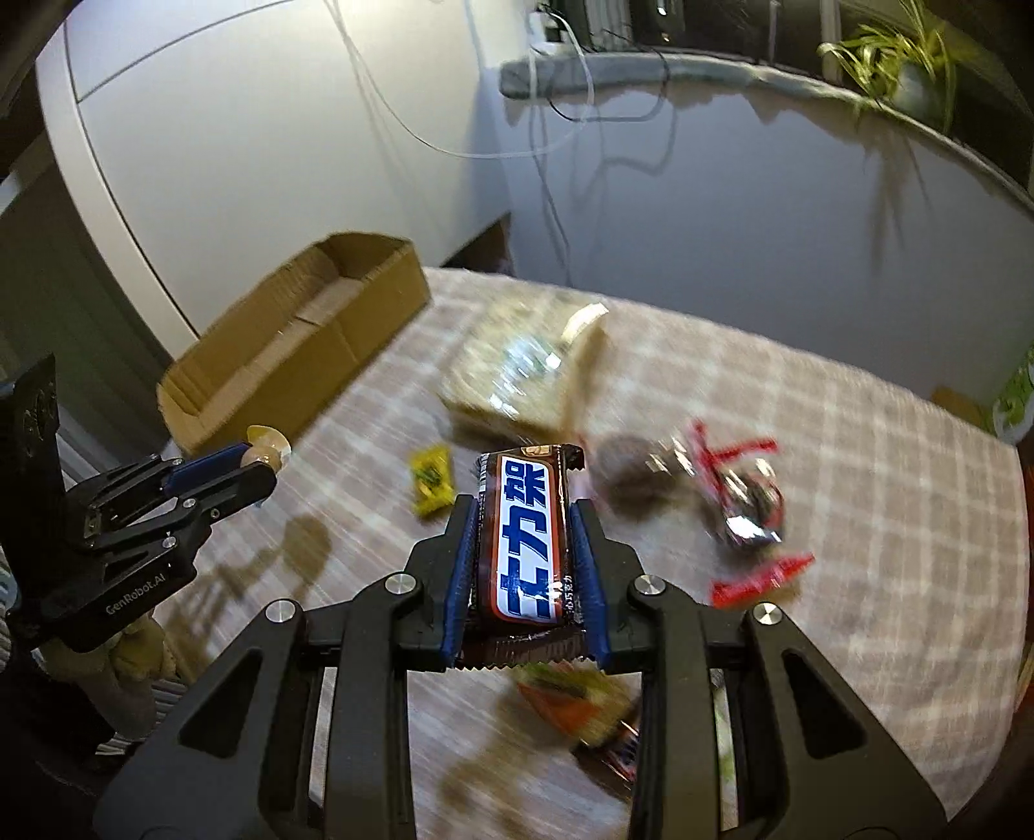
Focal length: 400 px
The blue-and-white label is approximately 1.6 cm in width.
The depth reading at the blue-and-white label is 10.1 cm.
